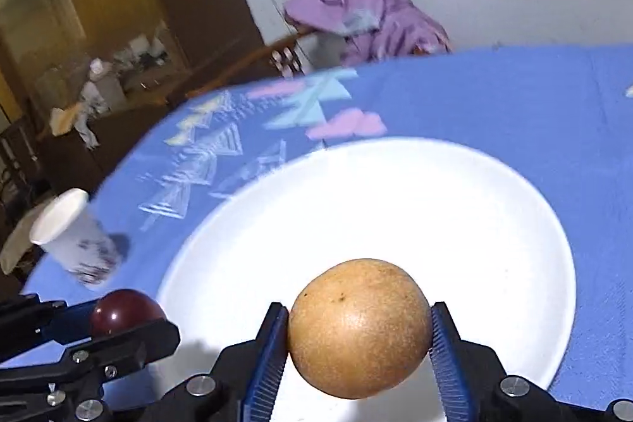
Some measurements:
From the viewpoint of this photo, the paper cup is 27.4 cm away.
Edge to edge, the large tan fruit @ (358, 329) spans 4.3 cm.
The camera depth at the large tan fruit @ (358, 329) is 10.1 cm.
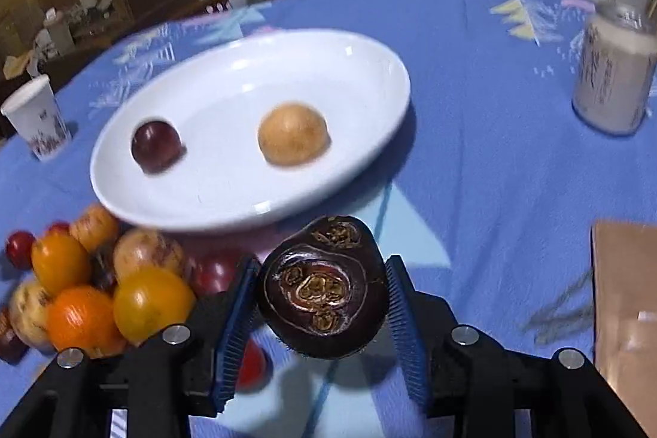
From the viewpoint of this photo, the drink can is 17.7 cm away.
Edge to edge, the dark brown wrinkled fruit @ (321, 286) spans 4.2 cm.
The camera depth at the white plate is 34.4 cm.
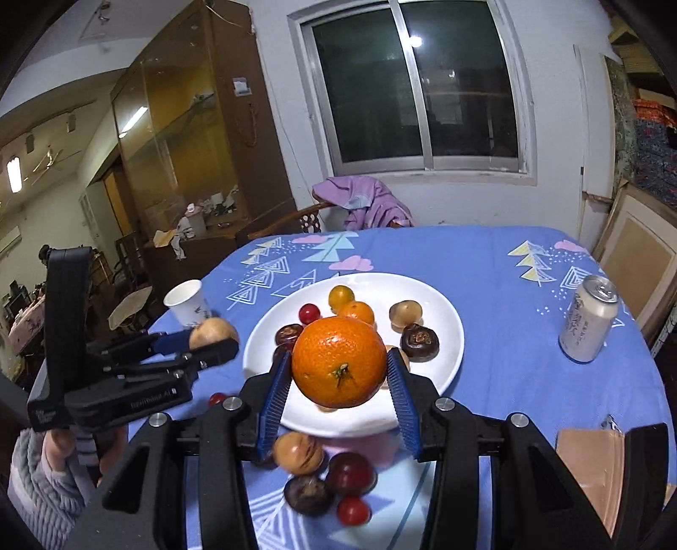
From the viewpoint of this photo, the orange @ (339, 354) is 11.0 cm away.
Edge to edge, the orange @ (339, 354) spans 4.3 cm.
The camera depth at the small red tomato @ (353, 510) is 14.3 cm.
